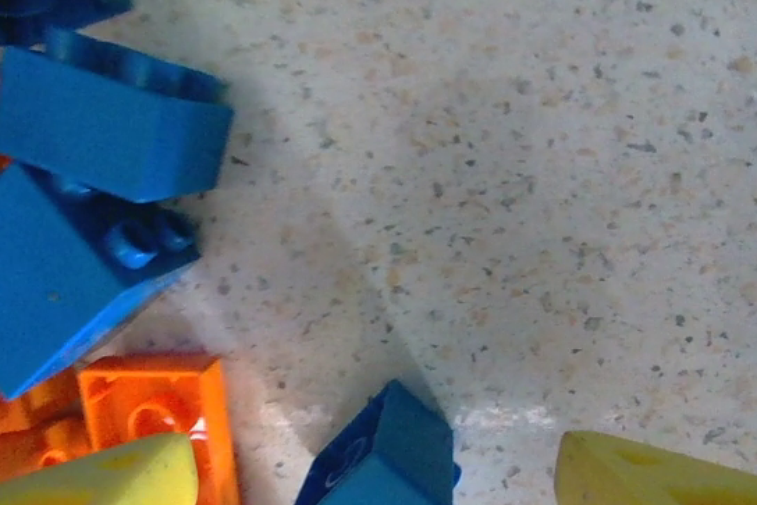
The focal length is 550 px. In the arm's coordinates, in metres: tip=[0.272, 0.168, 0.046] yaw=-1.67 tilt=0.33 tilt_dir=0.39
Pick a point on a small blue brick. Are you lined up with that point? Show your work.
Small blue brick: at (368, 483)
Going straight down, the gripper lands at: (383, 430)
Gap right in the image ≈ -0.002 m
Gap up in the image ≈ -0.007 m
Image right, in the arm's axes = (cos(yaw), sin(yaw)) = (cos(-1.67), sin(-1.67)) = (-0.099, -0.995)
Image up, in the arm's axes = (-sin(yaw), cos(yaw)) = (0.995, -0.099)
Move = gap right × image right + gap up × image up = -0.002 × (-0.099, -0.995) + (-0.007) × (0.995, -0.099) = (-0.007, 0.003) m
Goal = tip + move = (0.272, 0.168) + (-0.007, 0.003) = (0.265, 0.171) m
Distance to move = √((-0.007)² + 0.003²) = 0.008 m
Lined up (within 0.02 m)? 0.008 < 0.02, so yes
